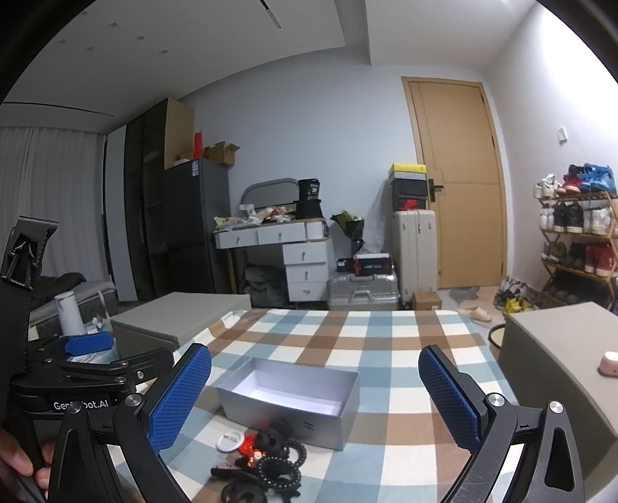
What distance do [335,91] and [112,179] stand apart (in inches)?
110.30

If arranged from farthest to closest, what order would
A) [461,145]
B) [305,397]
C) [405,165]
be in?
[461,145]
[405,165]
[305,397]

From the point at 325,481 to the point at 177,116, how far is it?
3.08m

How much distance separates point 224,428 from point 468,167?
8.257 feet

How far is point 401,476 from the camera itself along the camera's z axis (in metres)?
0.17

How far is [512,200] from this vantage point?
1783 millimetres

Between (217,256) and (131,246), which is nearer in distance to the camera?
(217,256)

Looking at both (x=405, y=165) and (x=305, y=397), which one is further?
(x=405, y=165)

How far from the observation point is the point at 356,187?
216.9 centimetres

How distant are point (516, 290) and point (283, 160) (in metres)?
2.36

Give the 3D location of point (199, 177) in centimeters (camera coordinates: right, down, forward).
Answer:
(-96.0, -66.4, 196.7)

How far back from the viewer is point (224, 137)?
94.79 inches

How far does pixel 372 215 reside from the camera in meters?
2.17

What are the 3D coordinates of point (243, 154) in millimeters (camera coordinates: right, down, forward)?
(-671, -1003, 2378)

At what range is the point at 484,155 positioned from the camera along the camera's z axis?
182.8cm

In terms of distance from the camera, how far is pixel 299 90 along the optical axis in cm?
215.5

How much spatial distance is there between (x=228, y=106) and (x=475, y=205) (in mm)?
2755

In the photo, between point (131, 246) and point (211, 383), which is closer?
point (211, 383)

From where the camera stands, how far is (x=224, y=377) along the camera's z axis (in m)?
0.41

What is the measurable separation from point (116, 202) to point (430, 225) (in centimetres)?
332.5

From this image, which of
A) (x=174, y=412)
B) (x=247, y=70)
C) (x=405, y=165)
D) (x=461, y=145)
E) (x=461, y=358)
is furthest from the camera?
(x=247, y=70)

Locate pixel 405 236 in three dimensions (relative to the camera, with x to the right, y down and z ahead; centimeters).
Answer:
(66.7, -11.2, 164.4)

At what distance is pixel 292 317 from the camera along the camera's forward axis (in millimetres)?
717
